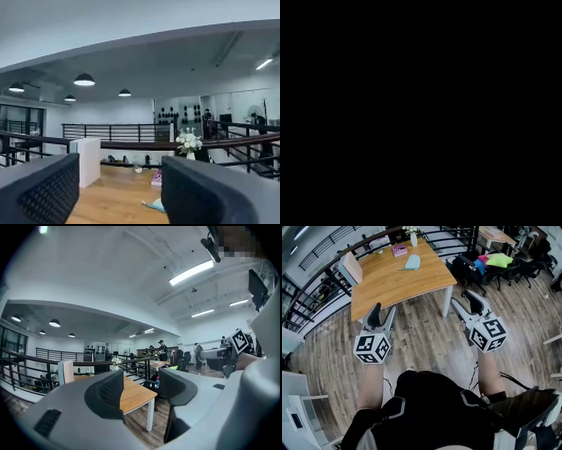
Q1. Would you say the pouch seen at (153, 204) lies more than 0.5 m from where the camera is?
A1. yes

Q2. I need to know which of the spot at (242, 65) and the spot at (47, 35) is farther from the camera.
A2. spot at (242, 65)

Q3. Which one is deeper in the image, the spot at (133, 27) or the spot at (143, 48)?
A3. spot at (143, 48)

Q4. What's the distance from my viewpoint to the spot at (81, 50)? In meters, please. Just the number.
A4. 1.84

Q5. Which is nearer to us in this shot, the spot at (69, 21) or the spot at (192, 10)?
A5. spot at (192, 10)

